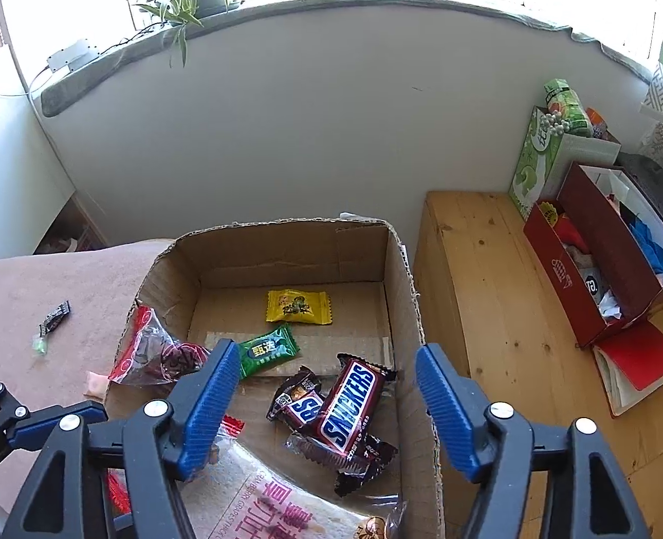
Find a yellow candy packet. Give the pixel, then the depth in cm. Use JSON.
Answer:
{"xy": [298, 306], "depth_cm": 22.7}

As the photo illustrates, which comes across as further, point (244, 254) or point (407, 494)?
point (244, 254)

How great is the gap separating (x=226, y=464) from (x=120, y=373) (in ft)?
0.268

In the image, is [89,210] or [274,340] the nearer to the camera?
[274,340]

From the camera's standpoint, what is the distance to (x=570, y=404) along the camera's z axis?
378mm

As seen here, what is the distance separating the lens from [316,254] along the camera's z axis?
0.764ft

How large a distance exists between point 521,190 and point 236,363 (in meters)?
0.738

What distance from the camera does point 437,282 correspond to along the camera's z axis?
64.6cm

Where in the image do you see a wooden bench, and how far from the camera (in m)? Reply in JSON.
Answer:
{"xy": [503, 300], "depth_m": 0.519}

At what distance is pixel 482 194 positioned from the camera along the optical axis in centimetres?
69.9

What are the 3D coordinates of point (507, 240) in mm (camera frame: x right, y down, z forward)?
(377, -61, 606)

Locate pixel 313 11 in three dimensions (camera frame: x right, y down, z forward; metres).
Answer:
(-0.029, -0.437, 0.405)

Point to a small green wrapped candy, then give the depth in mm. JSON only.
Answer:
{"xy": [268, 349], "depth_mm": 211}

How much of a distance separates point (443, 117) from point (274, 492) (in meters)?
0.654

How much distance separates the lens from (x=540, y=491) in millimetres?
304

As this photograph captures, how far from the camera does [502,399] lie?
0.412 m

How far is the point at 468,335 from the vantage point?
48.9 cm

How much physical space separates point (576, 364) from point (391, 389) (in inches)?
18.24

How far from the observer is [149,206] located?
2.454 ft

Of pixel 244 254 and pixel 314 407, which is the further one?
pixel 244 254
